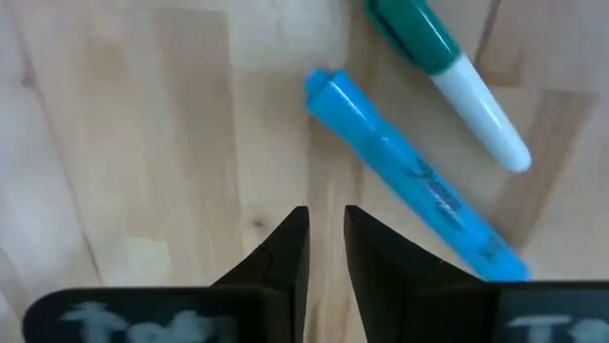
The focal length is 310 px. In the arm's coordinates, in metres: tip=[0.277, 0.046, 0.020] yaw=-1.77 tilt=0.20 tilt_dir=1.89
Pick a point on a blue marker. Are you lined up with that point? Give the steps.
Blue marker: pixel (409, 181)
Where the gripper would land: (339, 186)
Error right in the picture ≈ 0.025 m
Error up in the picture ≈ 0.012 m
Picture right, in the arm's axes = (cos(yaw), sin(yaw)) = (cos(-1.77), sin(-1.77)) = (-0.198, -0.980)
Picture up, in the arm's axes = (-sin(yaw), cos(yaw)) = (0.980, -0.198)
Move = error right × picture right + error up × picture up = 0.025 × (-0.198, -0.980) + 0.012 × (0.980, -0.198) = (0.007, -0.027) m
New position = tip + move = (0.277, 0.046) + (0.007, -0.027) = (0.284, 0.019) m
Distance to move = √(0.007² + (-0.027)²) = 0.028 m
Lined up (within 0.02 m)? 0.028 ≥ 0.02, so no
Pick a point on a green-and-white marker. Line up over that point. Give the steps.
Green-and-white marker: pixel (447, 67)
Where the gripper would land: (339, 186)
Error right in the picture ≈ 0.031 m
Error up in the picture ≈ 0.051 m
Picture right, in the arm's axes = (cos(yaw), sin(yaw)) = (cos(-1.77), sin(-1.77)) = (-0.198, -0.980)
Picture up, in the arm's axes = (-sin(yaw), cos(yaw)) = (0.980, -0.198)
Move = error right × picture right + error up × picture up = 0.031 × (-0.198, -0.980) + 0.051 × (0.980, -0.198) = (0.044, -0.040) m
New position = tip + move = (0.277, 0.046) + (0.044, -0.040) = (0.321, 0.006) m
Distance to move = √(0.044² + (-0.040)²) = 0.059 m
Lined up before moving (within 0.02 m)? 0.059 ≥ 0.02, so no
